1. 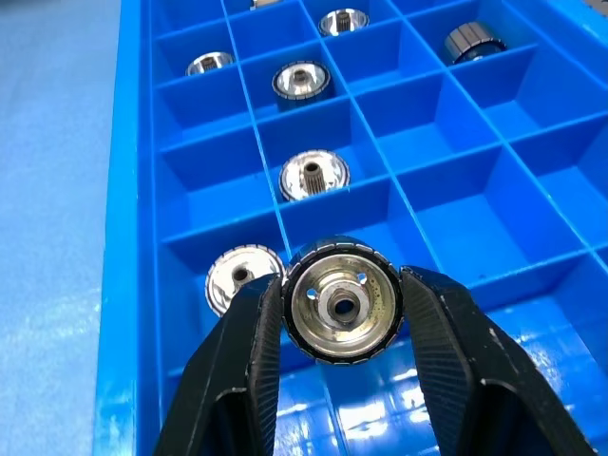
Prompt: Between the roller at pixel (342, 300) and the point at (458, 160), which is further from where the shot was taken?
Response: the point at (458, 160)

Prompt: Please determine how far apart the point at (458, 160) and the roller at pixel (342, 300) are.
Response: 8.9 cm

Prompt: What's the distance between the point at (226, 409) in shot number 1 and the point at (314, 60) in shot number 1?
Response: 19.5 cm

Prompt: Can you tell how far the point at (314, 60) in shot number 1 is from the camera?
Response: 21.0 cm

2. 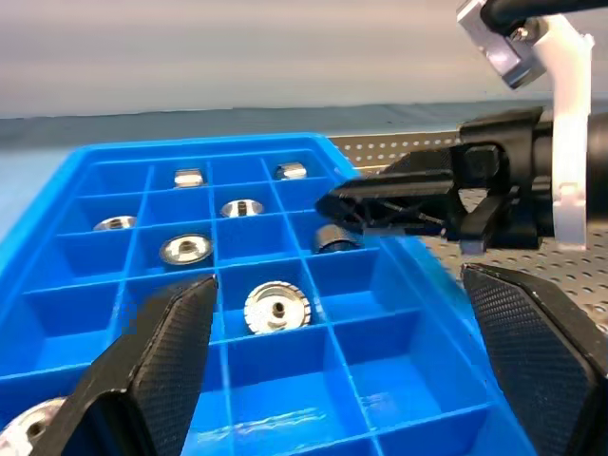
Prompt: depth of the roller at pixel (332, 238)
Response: 24.8 cm

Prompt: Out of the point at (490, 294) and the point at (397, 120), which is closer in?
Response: the point at (490, 294)

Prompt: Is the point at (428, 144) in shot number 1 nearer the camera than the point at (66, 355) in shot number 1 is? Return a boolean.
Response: false

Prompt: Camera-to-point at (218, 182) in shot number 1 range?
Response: 20.3 cm

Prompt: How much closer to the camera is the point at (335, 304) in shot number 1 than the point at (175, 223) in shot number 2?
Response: 14.0 cm

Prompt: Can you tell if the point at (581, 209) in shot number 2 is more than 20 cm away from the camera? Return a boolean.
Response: false

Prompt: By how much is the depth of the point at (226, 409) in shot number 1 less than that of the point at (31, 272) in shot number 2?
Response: 13.5 cm

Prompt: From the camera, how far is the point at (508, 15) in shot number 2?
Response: 13.9 cm

